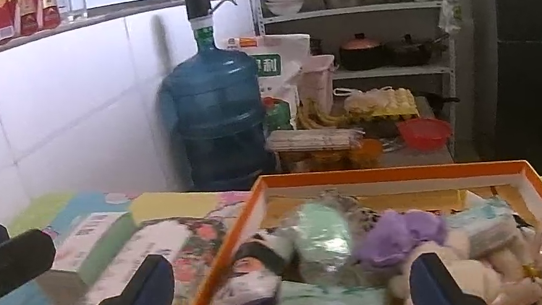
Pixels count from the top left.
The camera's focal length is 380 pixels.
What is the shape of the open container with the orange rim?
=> It is rectangular.
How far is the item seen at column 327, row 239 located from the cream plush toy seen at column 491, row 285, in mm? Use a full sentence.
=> The cream plush toy seen at column 491, row 285 lies at a distance from the item seen at column 327, row 239 of about 117 mm.
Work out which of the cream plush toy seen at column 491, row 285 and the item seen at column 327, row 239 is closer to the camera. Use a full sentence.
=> Of the cream plush toy seen at column 491, row 285 and the item seen at column 327, row 239, the camera is closer to the cream plush toy.
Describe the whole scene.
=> An open box of soft toys and other items sits on a colorful surface in the foreground, with dark gripper parts at the bottom edge. Behind it are a large water jug with a pump against a white tiled wall, and a shelving unit holding pots, a basket and food items.
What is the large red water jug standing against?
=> The jug is blue, not red; it's by a white tiled wall.
